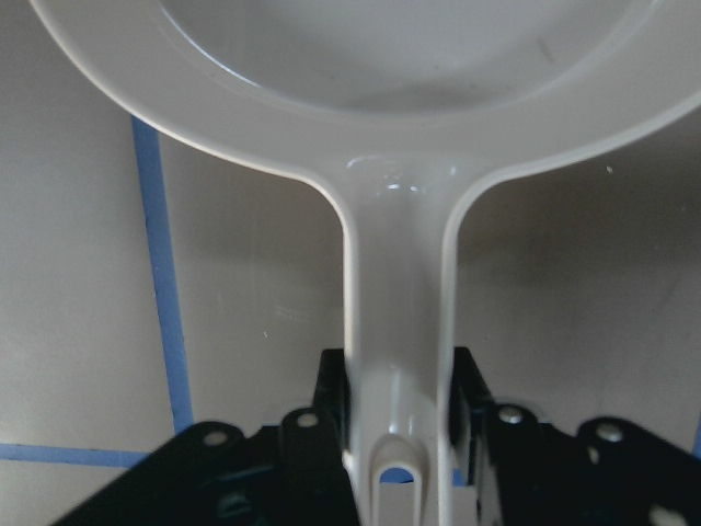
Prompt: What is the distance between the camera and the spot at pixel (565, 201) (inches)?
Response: 7.7 inches

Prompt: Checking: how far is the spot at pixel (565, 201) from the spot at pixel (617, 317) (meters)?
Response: 0.055 meters

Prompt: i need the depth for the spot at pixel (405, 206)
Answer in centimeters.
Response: 15.1 centimeters

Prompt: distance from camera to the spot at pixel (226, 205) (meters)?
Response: 0.205 meters

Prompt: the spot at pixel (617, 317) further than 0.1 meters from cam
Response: yes

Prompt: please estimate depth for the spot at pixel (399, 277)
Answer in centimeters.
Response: 15.1 centimeters

